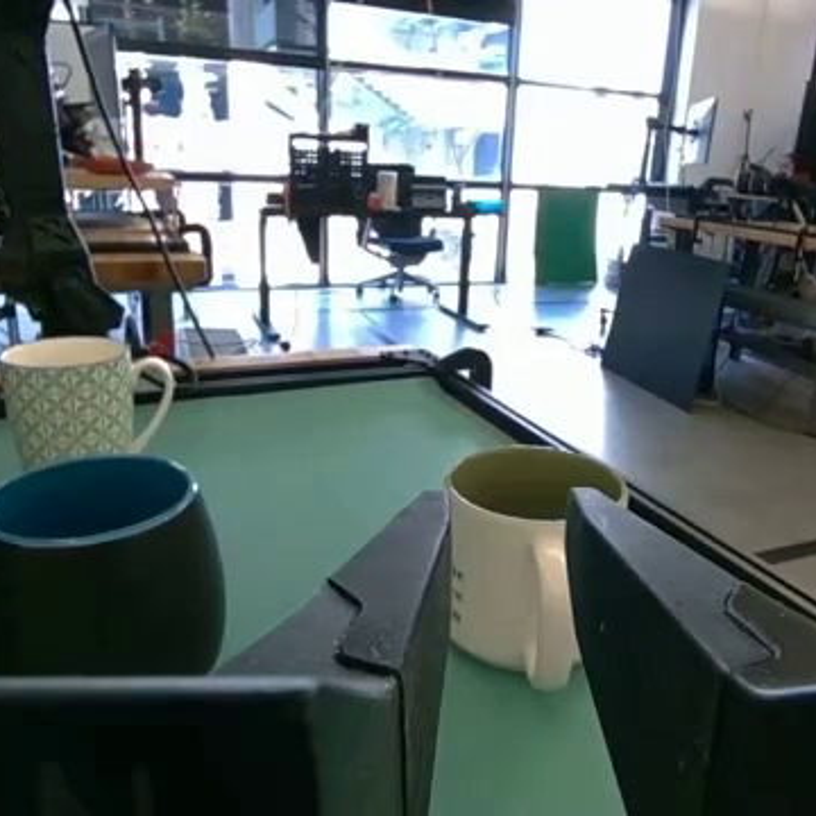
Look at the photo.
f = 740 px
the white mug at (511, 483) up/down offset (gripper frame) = 12.8 cm down
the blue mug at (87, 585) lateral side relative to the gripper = left
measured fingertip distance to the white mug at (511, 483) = 30.6 cm
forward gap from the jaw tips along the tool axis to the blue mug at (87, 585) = 12.0 cm
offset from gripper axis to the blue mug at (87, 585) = 13.7 cm left / 9.0 cm down
